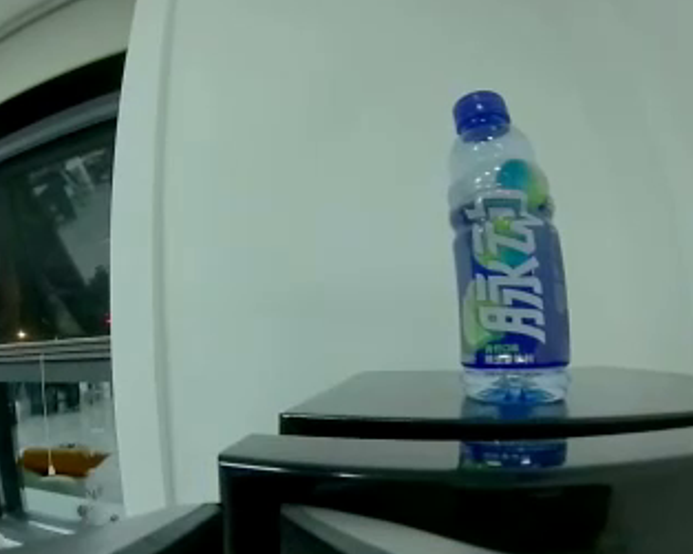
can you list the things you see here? a drink bottle, a shiny black surface, a pale wall, a window with blinds, and something orange at the lower left.
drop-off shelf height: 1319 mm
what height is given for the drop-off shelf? 1319 mm
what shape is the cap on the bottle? round, like a short cylinder
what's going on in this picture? a plastic drink bottle with a blue label stands on a glossy black surface in front of a pale wall, with a dark window off to the left.
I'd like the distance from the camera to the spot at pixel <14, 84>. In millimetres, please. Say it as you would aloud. Eight hundred fifty millimetres
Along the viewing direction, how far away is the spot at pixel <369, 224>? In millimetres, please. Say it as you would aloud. Five hundred sixty-one millimetres
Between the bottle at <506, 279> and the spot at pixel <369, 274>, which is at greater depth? The spot at pixel <369, 274>
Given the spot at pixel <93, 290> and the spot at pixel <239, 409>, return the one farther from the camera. The spot at pixel <93, 290>
